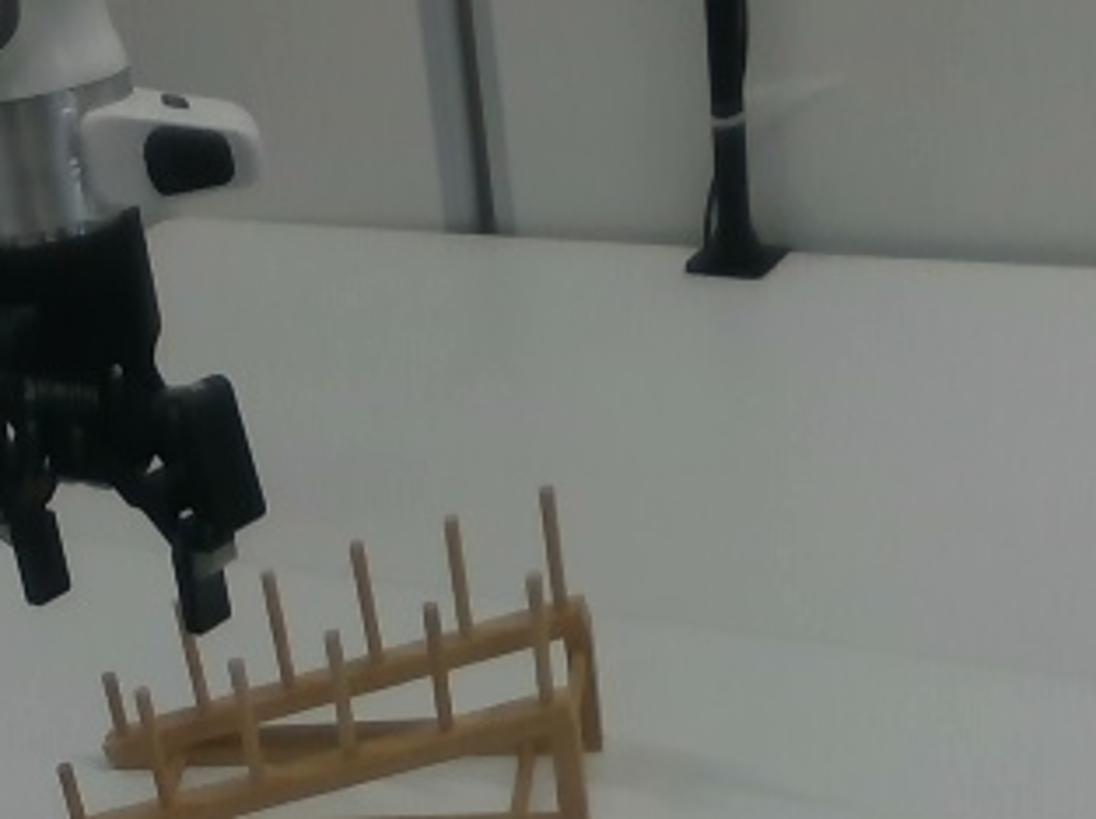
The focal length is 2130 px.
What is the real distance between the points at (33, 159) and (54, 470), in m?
0.140
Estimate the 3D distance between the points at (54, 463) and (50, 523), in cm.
5.2
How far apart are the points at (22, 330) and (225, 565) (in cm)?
12.1
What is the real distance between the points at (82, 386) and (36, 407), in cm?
2.9
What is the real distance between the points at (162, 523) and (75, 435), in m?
0.048
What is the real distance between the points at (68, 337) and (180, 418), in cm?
5.1
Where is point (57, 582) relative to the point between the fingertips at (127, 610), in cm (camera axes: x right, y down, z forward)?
-3.4, -1.3, 2.5
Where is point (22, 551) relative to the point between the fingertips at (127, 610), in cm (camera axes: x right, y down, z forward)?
-4.5, -2.5, 0.6
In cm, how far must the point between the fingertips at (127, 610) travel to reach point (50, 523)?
5.4
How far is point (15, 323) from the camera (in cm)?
79.6
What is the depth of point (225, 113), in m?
0.787
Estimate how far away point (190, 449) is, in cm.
80.5
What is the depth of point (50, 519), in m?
0.903
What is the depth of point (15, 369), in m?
0.805
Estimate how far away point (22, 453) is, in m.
0.855
